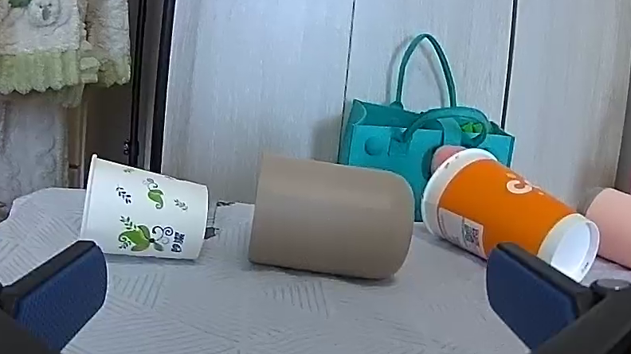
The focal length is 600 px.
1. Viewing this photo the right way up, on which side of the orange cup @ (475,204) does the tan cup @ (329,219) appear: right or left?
left
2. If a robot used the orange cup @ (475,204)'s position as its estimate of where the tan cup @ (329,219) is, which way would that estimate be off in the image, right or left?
right
